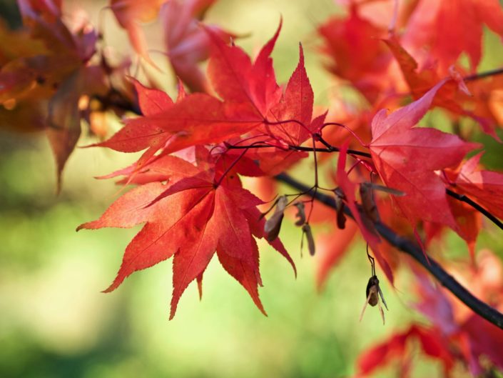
- physical length of the maple seed pod located at (374, 296): 1.9 centimeters
- distance from the red maple leaf located at (191, 229) to the maple seed pod located at (374, 296): 7.7 centimeters
- the red maple leaf located at (191, 229)_width: 8.1 centimeters
